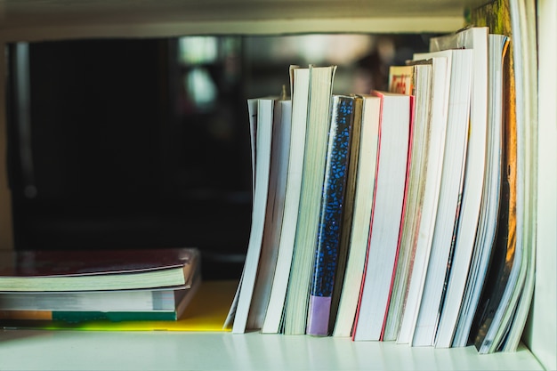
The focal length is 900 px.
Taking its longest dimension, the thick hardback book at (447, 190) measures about 251 mm.
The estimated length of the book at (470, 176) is 271 mm.
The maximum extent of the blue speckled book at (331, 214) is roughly 207 mm.
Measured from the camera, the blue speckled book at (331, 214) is 778 mm away.
